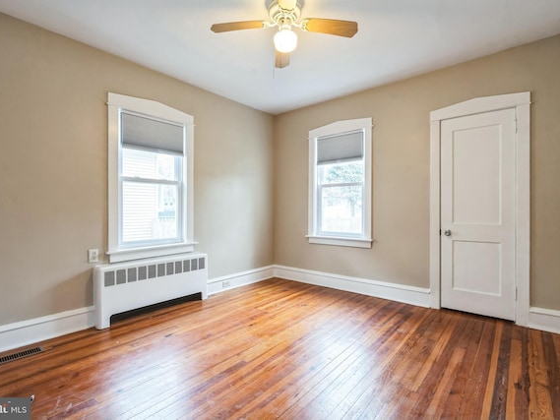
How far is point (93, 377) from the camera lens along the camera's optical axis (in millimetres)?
1979

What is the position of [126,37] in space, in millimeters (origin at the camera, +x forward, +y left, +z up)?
(2696, 1471, 1650)

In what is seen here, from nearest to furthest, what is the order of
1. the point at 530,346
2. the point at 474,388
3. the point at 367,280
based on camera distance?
1. the point at 474,388
2. the point at 530,346
3. the point at 367,280

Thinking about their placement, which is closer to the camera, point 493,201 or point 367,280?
point 493,201

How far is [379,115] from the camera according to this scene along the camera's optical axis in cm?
377

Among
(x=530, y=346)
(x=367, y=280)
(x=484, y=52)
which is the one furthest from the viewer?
(x=367, y=280)

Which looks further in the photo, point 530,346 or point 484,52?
point 484,52

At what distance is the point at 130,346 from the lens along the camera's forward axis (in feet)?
7.97

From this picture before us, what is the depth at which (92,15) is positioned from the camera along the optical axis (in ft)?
7.82

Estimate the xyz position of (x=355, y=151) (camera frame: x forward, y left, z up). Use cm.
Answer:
(404, -108, 83)

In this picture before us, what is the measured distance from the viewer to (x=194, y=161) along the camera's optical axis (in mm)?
3756

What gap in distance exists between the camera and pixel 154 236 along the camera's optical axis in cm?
338

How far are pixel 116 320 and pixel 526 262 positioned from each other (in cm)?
420

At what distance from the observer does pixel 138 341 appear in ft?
8.27

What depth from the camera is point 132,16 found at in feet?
7.85

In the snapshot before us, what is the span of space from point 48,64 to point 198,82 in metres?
1.54

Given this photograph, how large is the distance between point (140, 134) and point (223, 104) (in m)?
1.37

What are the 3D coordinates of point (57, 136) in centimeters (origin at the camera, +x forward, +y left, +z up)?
(263, 208, 69)

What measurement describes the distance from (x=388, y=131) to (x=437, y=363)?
2689 mm

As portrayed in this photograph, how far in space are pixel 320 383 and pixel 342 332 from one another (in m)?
0.85

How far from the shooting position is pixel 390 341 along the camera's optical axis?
2546mm

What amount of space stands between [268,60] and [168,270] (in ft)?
8.62
